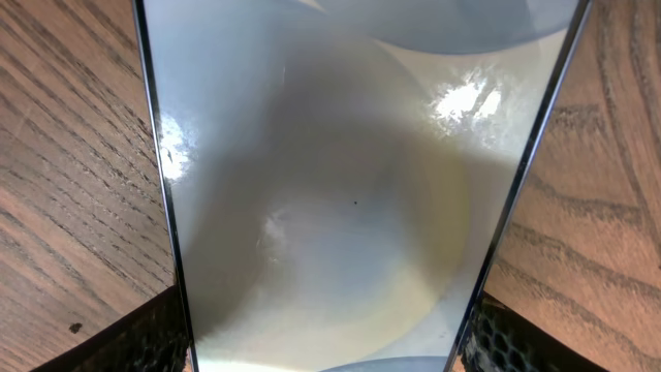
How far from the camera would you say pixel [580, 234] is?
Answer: roughly 0.086 meters
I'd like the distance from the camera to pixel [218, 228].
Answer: roughly 0.078 meters
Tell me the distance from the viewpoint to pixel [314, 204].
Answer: roughly 0.075 meters
